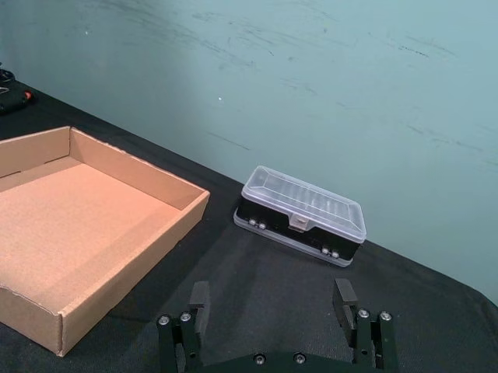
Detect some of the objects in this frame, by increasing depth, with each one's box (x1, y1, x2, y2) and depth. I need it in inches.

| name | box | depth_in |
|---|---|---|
| brown cardboard box | [0, 127, 209, 356] | 11.9 |
| black plastic storage box | [233, 166, 366, 267] | 14.0 |

